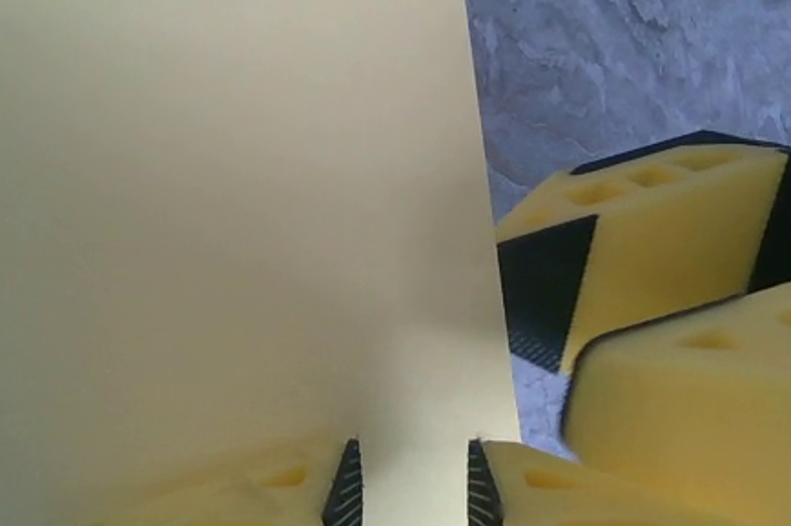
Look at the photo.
(1) need to line the fingers up with the pale paper at (143,37), which way, left or right? Tell me briefly.
Solution: That's left.
(2) What distance separates the pale paper at (143,37) from the camera? Tell me briefly.
Solution: I'd say 8.2 cm.
